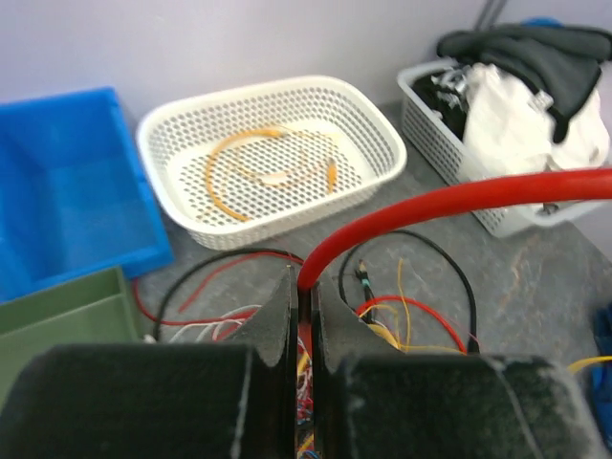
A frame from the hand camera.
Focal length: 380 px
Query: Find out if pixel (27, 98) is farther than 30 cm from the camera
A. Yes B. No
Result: A. Yes
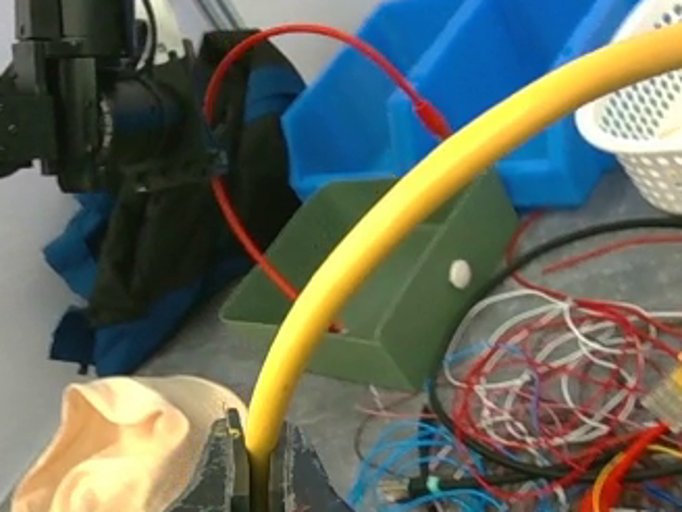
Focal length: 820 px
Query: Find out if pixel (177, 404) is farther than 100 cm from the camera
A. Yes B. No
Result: B. No
